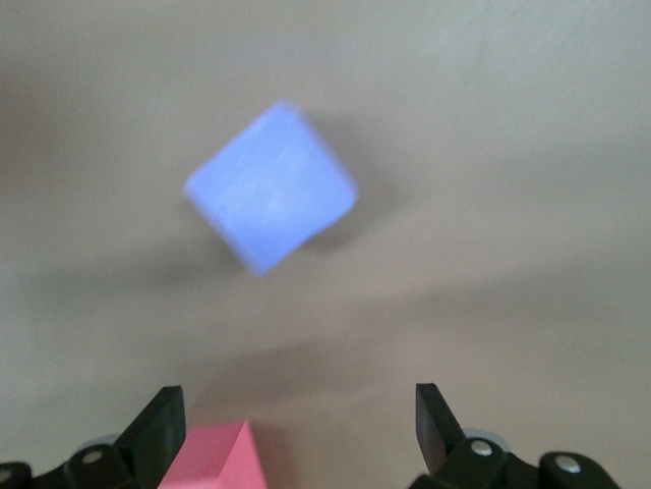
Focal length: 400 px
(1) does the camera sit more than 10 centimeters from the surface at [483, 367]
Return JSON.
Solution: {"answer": true}
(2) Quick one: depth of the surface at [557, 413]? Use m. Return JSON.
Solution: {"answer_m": 0.27}
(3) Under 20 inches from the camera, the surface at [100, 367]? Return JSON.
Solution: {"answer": true}
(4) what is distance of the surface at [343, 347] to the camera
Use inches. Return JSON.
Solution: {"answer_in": 11}
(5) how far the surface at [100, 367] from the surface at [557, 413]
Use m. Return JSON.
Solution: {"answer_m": 0.33}
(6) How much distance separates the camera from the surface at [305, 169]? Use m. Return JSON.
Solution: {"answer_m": 0.18}
